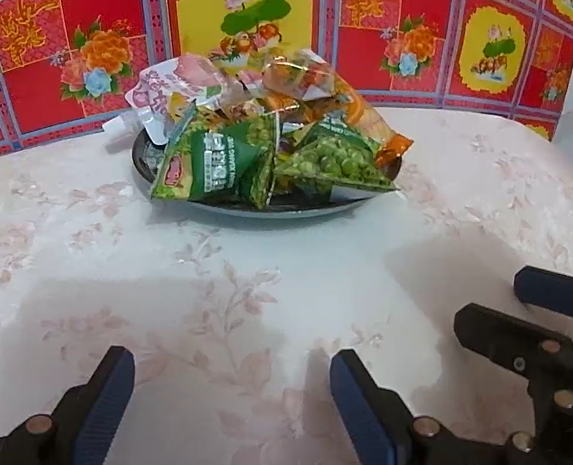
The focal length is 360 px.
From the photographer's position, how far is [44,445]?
0.06 m

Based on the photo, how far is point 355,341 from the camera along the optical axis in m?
0.14

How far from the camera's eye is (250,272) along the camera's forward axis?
16.2 centimetres

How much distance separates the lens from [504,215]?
0.709 ft

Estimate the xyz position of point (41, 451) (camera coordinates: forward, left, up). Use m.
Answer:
(0.053, 0.052, -0.048)

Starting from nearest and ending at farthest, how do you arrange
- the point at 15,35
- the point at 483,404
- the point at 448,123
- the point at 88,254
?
the point at 483,404
the point at 88,254
the point at 15,35
the point at 448,123

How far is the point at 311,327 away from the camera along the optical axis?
0.14 metres

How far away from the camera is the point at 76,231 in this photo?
0.17m

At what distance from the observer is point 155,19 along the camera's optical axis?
0.23 m

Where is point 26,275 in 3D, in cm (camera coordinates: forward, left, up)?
(14.7, 13.2, -2.0)

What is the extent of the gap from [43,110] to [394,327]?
1.016ft

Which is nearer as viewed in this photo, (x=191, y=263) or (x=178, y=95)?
(x=191, y=263)

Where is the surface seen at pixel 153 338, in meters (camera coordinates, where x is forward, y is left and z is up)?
(0.131, 0.052, -0.042)

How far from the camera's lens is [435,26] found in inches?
11.90

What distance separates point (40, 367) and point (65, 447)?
75mm

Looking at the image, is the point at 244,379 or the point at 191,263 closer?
the point at 244,379

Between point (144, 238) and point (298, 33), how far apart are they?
0.22 metres

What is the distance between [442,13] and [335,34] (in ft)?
0.42

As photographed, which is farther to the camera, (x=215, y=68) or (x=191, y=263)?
(x=215, y=68)

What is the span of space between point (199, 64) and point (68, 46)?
11.1 centimetres

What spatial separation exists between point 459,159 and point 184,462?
0.28m

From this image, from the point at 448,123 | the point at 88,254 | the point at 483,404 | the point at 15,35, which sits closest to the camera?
the point at 483,404

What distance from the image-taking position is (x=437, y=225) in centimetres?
20.1
